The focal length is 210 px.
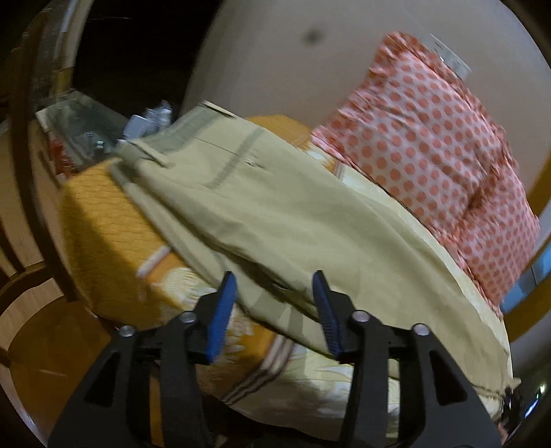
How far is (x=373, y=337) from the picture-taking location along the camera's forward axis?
0.063 metres

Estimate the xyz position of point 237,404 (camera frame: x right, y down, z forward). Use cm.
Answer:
(-4.2, 20.2, 17.6)

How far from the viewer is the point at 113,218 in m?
0.128

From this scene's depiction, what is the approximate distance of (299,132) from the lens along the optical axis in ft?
1.571

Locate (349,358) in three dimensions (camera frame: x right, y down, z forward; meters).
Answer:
(0.028, 0.049, 0.064)

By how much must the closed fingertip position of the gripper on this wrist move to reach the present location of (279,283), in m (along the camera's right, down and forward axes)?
(0.004, 0.003, 0.007)

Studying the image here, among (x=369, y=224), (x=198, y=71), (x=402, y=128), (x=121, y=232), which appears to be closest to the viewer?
(x=121, y=232)

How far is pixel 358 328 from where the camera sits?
70 mm

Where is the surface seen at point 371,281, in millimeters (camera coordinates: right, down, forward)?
(97, 54, 192)

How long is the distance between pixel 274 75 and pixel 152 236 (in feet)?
2.090

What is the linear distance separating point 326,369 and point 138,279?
142mm

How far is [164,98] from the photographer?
50.8 cm

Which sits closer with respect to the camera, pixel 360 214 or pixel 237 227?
pixel 237 227

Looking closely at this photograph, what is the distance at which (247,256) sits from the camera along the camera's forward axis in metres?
0.136

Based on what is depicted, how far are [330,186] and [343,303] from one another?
0.161 meters

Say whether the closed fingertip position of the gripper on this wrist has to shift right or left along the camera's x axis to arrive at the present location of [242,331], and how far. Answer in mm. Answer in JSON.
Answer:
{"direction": "left", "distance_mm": 19}

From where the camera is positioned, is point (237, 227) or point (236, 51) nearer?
point (237, 227)

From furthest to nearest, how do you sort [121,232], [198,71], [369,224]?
1. [198,71]
2. [369,224]
3. [121,232]

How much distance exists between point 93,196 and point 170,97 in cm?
55.5

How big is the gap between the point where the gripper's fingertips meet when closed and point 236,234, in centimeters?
4.0

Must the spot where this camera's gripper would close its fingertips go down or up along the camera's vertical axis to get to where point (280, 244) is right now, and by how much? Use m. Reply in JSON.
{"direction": "up", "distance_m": 0.020}

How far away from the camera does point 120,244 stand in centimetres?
12.0

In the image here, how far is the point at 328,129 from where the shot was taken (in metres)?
0.513

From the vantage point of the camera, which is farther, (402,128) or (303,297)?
(402,128)

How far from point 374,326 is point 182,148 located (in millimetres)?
223

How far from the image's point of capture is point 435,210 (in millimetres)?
428

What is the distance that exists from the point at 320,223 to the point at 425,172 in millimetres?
402
